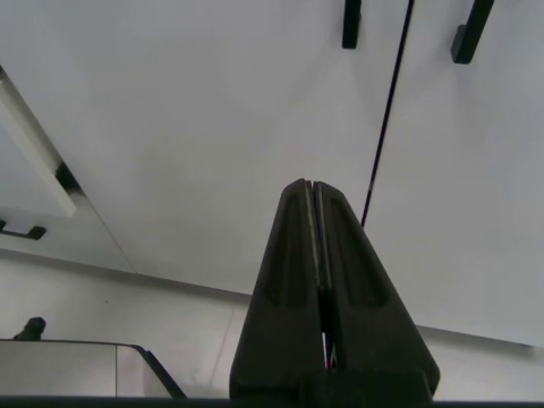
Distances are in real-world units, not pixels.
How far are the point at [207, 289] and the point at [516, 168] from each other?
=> Roughly 59.7 centimeters
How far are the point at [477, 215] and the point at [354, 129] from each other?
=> Roughly 16.7 centimeters
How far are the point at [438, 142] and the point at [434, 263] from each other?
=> Roughly 20.2 centimeters
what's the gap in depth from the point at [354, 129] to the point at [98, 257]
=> Roughly 35.4 centimeters
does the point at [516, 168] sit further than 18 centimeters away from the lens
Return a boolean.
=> True
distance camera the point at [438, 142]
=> Roughly 31.1 centimeters
